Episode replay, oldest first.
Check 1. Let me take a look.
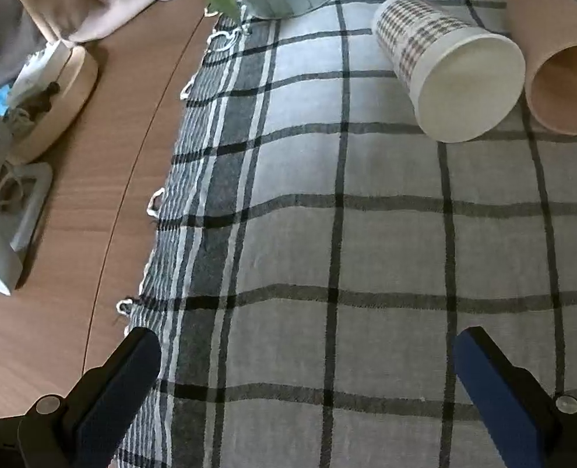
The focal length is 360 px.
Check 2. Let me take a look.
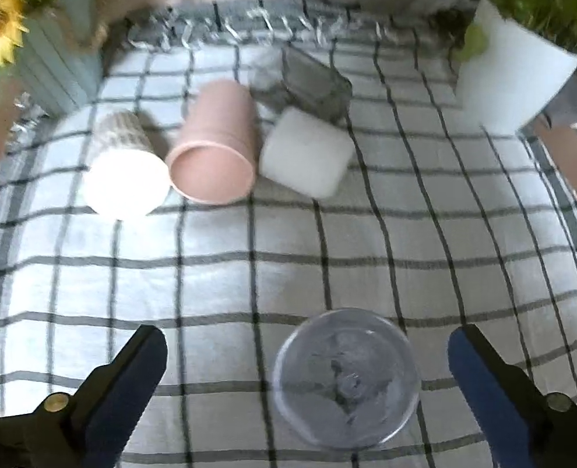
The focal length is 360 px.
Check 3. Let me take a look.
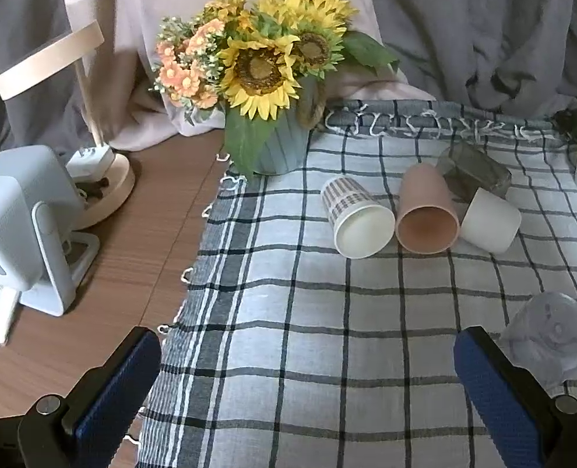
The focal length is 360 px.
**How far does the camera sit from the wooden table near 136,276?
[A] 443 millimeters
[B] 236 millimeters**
[A] 443 millimeters

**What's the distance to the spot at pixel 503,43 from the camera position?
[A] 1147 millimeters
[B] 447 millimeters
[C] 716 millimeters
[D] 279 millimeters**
[B] 447 millimeters

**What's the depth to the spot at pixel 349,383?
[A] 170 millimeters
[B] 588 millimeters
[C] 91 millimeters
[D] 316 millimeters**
[D] 316 millimeters

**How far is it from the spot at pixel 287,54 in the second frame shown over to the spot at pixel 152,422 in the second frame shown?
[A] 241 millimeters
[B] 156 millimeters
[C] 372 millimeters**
[C] 372 millimeters

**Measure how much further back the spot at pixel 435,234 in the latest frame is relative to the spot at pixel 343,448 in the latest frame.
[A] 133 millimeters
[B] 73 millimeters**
[A] 133 millimeters

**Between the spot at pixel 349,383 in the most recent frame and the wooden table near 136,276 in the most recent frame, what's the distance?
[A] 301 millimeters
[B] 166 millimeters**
[A] 301 millimeters

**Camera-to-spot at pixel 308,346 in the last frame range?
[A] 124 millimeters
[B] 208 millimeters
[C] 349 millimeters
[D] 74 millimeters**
[C] 349 millimeters

